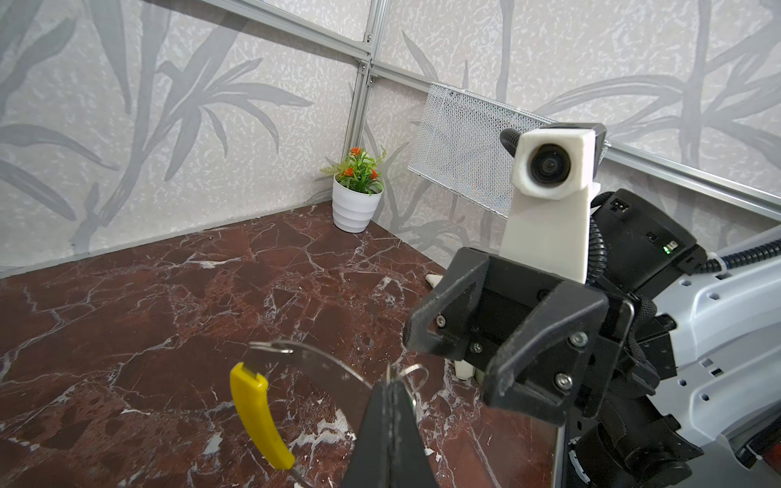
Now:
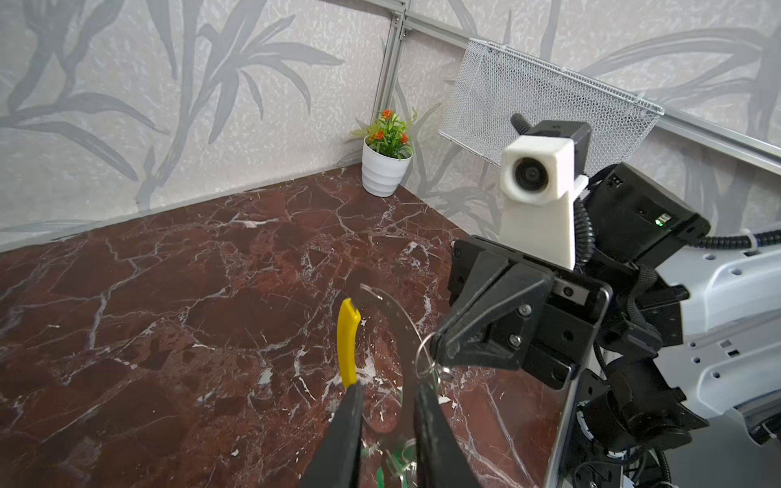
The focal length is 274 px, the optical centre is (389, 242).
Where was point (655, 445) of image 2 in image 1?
[656, 484]
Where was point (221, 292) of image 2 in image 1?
[166, 342]
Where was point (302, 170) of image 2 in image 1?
[270, 208]
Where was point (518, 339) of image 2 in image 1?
moved
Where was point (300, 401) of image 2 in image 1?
[255, 472]
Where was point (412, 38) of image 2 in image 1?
[378, 84]
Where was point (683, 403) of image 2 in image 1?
[678, 432]
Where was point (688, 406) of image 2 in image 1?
[683, 435]
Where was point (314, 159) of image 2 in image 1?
[282, 197]
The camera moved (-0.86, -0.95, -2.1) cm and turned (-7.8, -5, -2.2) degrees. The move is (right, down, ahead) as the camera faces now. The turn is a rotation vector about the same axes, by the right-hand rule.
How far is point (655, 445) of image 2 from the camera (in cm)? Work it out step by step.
In image 1: (656, 484)
Lens distortion: small, but non-square pixels can throw off triangulation
Depth by eye ≈ 32.6 cm
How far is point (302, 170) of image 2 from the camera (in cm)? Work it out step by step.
In image 1: (270, 208)
Lens distortion: small
Corrected for the turn = (270, 208) rotated by (7.8, 5, 2.2) degrees = (297, 167)
Shift in x = 297 − 302 = -5 px, too small to triangulate
Depth by eye ≈ 76.7 cm
